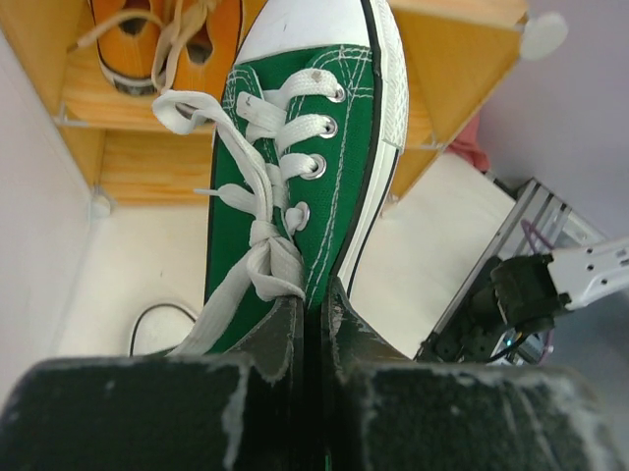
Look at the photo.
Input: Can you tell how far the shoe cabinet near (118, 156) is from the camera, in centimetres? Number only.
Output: 49.8
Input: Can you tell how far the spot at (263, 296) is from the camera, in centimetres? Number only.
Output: 12.8
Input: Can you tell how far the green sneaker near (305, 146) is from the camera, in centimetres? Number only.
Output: 14.4
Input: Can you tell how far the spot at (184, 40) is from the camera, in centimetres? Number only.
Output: 35.1
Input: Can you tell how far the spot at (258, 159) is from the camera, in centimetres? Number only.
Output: 14.6
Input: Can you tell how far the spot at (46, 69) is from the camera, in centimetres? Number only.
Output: 31.8
